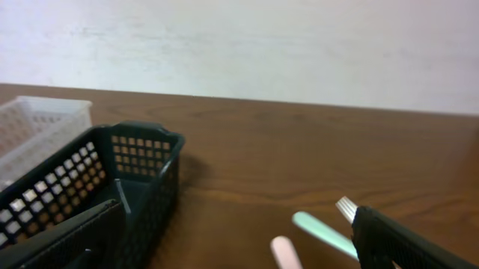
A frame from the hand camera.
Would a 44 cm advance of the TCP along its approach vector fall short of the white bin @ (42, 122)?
No

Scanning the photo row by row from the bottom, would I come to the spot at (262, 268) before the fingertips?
Yes

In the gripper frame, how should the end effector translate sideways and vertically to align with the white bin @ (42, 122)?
30.3 cm left, 6.7 cm down

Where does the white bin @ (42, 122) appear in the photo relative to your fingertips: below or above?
Above

